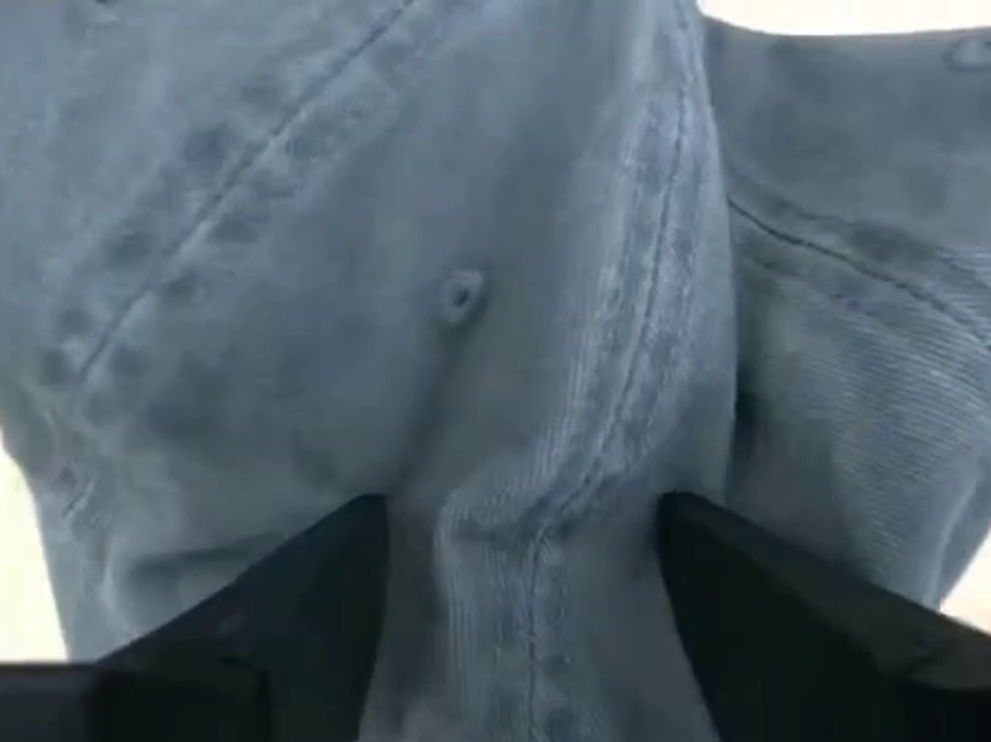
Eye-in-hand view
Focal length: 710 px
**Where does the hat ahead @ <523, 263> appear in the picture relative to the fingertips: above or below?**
above

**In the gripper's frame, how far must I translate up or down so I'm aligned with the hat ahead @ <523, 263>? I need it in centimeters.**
up: 3.8

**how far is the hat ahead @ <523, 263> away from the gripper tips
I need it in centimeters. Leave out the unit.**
3.9

